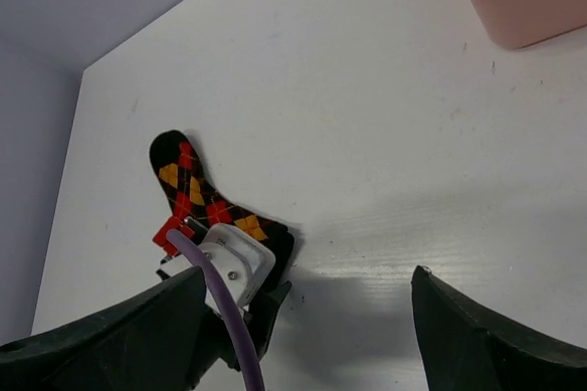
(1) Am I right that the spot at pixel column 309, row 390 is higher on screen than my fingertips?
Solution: No
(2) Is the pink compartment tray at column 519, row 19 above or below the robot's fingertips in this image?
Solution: Above
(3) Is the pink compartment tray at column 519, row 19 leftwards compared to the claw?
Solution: No
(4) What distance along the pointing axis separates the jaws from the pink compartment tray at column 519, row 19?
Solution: Roughly 225mm
